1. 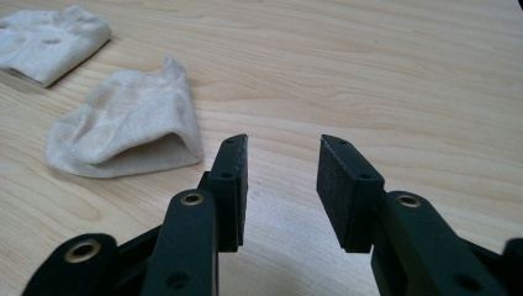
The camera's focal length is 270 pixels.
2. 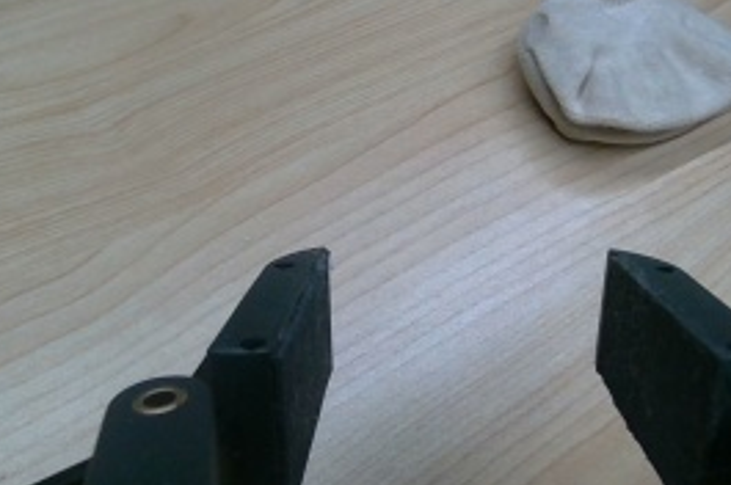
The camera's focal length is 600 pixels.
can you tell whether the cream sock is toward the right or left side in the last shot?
Right.

